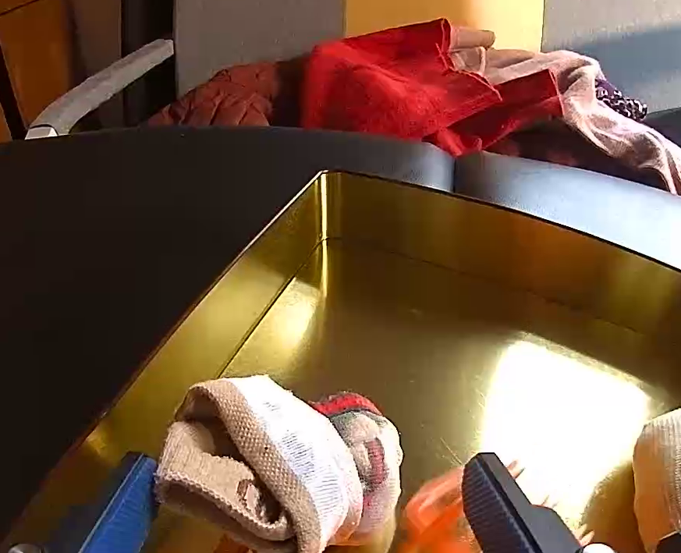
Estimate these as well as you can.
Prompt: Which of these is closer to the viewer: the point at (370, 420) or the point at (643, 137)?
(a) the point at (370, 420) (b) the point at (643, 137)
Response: a

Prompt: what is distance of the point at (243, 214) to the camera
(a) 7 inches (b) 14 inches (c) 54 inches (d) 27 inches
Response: b

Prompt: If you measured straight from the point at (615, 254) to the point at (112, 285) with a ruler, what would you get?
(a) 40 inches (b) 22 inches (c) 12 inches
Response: c

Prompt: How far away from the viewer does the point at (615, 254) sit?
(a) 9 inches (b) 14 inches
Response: a

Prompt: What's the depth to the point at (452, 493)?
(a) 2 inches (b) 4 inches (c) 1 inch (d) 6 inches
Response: d

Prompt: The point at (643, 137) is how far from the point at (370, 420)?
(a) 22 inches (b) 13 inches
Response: a

